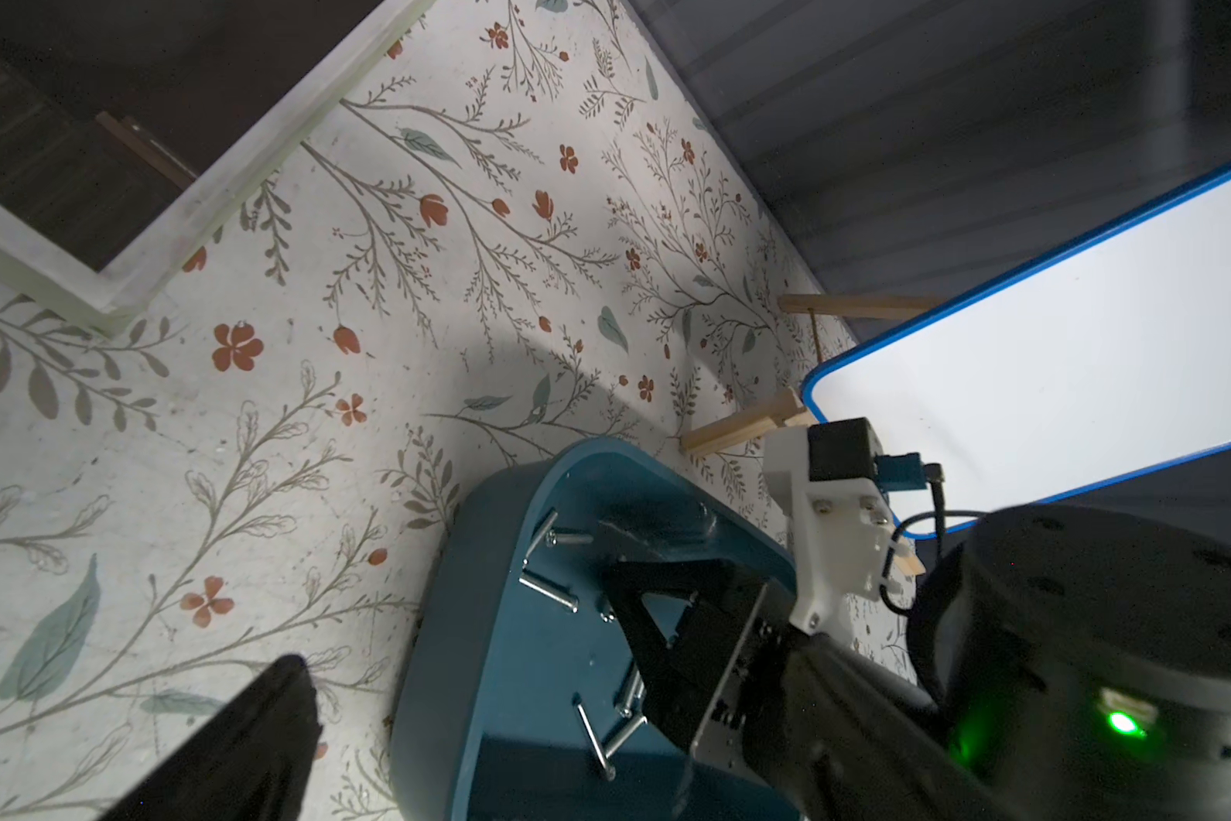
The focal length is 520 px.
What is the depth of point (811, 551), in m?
0.206
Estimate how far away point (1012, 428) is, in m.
0.308
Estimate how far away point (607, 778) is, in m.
0.260
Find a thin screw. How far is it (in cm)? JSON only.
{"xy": [601, 756], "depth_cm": 25.9}
